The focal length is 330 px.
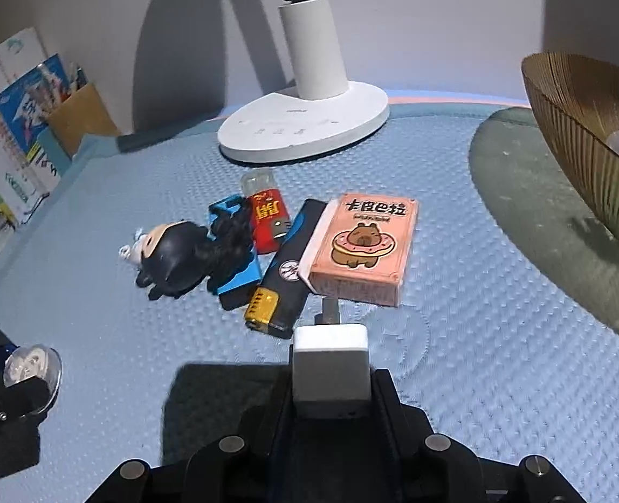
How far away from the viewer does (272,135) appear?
0.249 metres

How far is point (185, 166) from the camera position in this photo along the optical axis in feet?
0.945

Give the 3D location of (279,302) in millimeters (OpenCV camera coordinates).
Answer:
(-13, 22, 142)

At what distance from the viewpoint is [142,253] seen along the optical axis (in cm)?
16.4

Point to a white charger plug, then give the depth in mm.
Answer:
[331,372], 103 mm

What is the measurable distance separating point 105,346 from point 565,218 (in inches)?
11.13

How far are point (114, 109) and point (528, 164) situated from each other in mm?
561

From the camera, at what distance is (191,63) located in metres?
0.366

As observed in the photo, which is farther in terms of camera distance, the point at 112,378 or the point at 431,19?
the point at 431,19

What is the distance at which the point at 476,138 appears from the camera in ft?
0.714

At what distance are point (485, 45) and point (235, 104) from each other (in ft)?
1.018

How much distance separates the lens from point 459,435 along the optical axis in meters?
0.096

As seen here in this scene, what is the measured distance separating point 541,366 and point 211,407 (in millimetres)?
140

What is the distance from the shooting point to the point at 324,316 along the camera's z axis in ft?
0.410

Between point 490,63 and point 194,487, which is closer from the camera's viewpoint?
point 194,487

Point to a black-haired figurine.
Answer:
[174,259]

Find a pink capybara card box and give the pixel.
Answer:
(363,248)

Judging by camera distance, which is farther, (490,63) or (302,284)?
(490,63)

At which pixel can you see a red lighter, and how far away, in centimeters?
(269, 215), 18.9 centimeters

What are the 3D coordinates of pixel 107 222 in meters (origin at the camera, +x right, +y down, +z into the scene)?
(-0.186, -0.032, 0.264)

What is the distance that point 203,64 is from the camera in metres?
0.365
